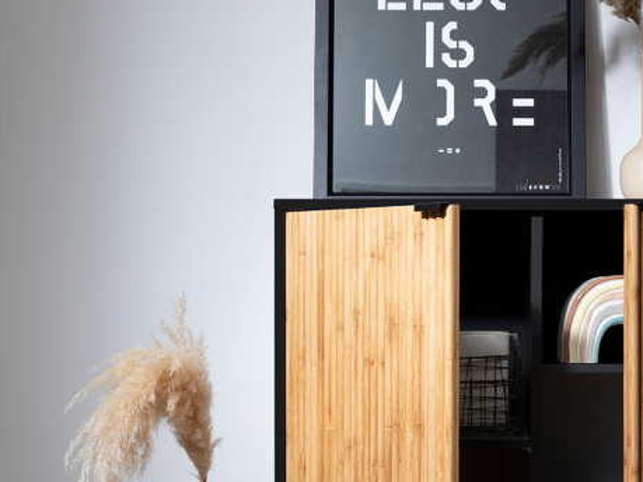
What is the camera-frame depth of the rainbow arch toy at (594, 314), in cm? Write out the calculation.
Opposite edges: (592, 278), (592, 362)
Real span parallel to the image plane ~ 16.8 cm
Span in the image = 362 - 278 = 84 px
Focal length ~ 1030 px
Depth = focal length * real span / span in the image = 1030 * 16.8 / 84 = 206.0 cm
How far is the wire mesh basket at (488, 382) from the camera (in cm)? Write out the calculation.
Opposite edges: (492, 331), (491, 433)
Real span parallel to the image plane ~ 20.5 cm
Span in the image = sqrt((492 - 491)**2 + (433 - 331)**2) = 102 px
Depth = focal length * real span / span in the image = 1030 * 20.5 / 102 = 207.0 cm
